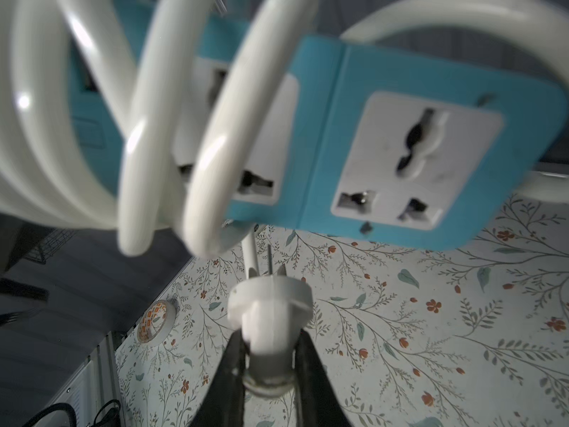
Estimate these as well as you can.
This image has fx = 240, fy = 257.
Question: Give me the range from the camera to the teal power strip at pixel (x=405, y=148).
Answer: 6.5 centimetres from the camera.

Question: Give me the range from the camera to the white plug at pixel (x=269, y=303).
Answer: 7.9 centimetres from the camera.

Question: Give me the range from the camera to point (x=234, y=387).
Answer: 6.2 centimetres from the camera.

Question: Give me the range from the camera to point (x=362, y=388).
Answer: 31.3 centimetres from the camera.

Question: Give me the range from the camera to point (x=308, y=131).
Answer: 6.2 centimetres from the camera.

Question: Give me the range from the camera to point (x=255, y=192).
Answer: 7.1 centimetres from the camera.

